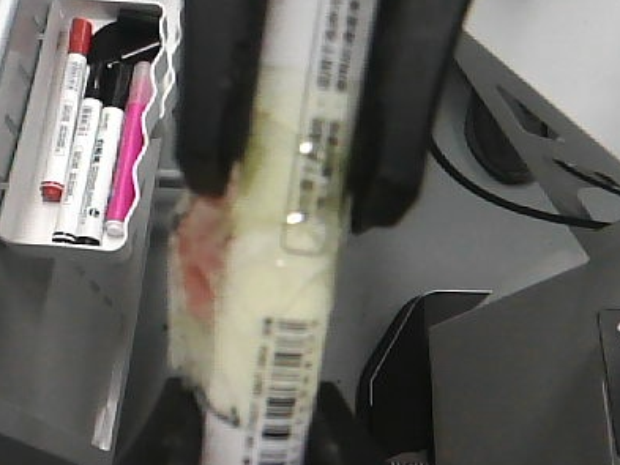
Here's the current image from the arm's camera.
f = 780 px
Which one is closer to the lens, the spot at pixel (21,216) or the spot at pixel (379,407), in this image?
The spot at pixel (21,216) is the nearer one.
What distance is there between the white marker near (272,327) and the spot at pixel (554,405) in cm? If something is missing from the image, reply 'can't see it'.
Just about 58 cm.
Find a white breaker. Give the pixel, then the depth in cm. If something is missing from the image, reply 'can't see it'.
can't see it
